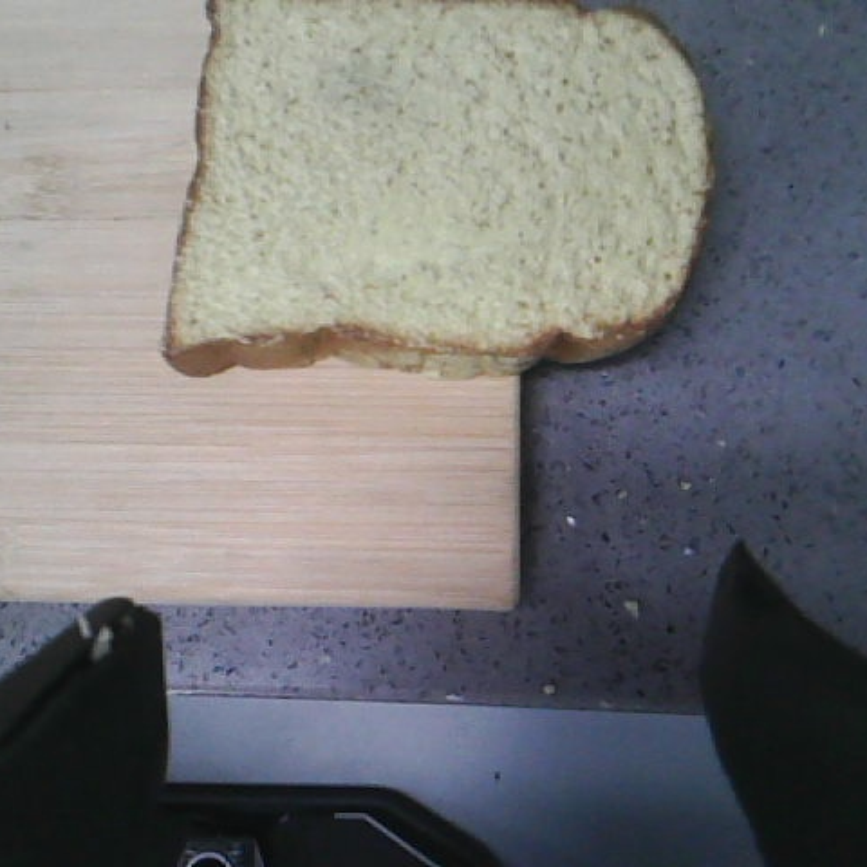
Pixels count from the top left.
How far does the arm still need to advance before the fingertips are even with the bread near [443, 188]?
To be level with the bread near [443, 188], the gripper must still advance 5.9 inches.

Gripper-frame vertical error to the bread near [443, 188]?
The TCP, moving up or down in gripper coordinates to center on the bread near [443, 188], needs to go 1.7 inches up.

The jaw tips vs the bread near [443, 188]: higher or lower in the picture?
In the picture, the jaw tips appear lower than the bread near [443, 188].

